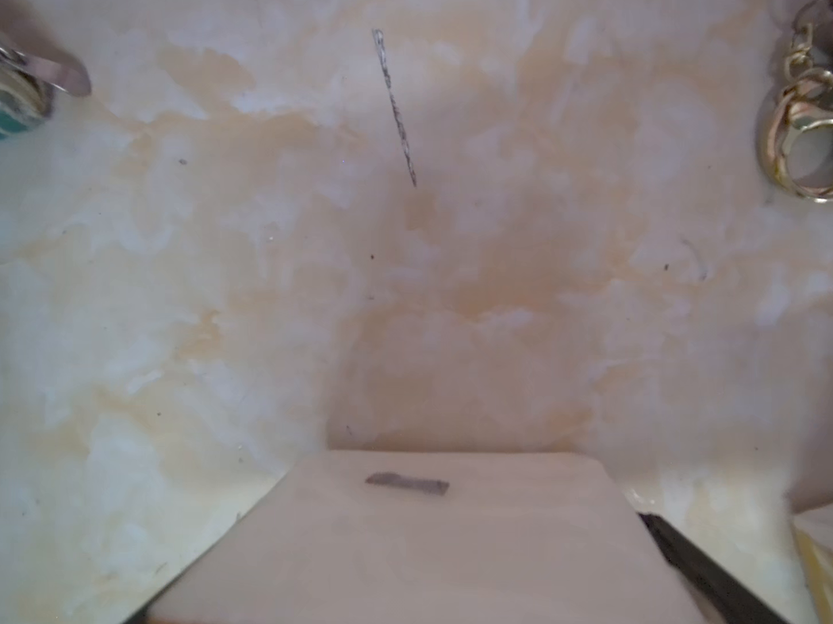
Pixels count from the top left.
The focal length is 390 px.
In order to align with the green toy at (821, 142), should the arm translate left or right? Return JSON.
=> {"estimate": "right"}
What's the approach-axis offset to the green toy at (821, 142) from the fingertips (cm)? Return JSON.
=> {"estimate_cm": 6.1}
